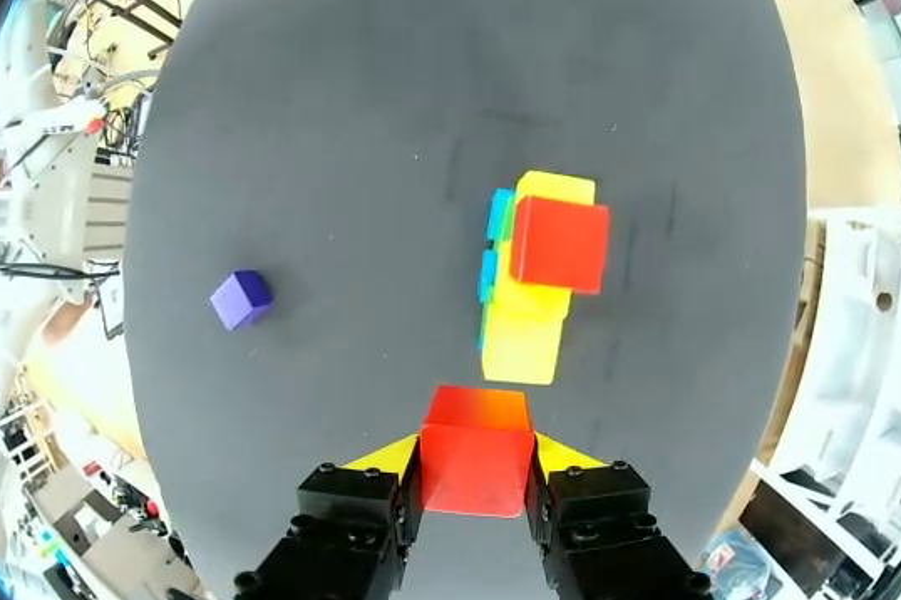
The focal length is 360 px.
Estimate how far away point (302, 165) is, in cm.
21.2
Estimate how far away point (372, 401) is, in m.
0.241
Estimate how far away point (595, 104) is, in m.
0.213
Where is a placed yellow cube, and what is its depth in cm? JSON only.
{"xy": [521, 342], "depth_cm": 14.6}
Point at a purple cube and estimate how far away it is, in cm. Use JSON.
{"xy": [243, 297], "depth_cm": 19.5}
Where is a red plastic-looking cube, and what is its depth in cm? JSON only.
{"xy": [560, 237], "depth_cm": 11.6}
